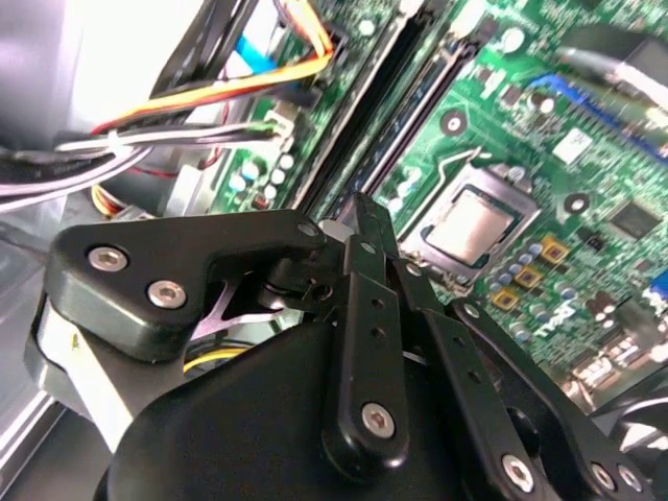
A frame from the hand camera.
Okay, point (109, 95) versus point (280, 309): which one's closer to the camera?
point (280, 309)
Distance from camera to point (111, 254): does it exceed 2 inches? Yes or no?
yes
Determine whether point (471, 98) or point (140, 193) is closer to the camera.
point (471, 98)
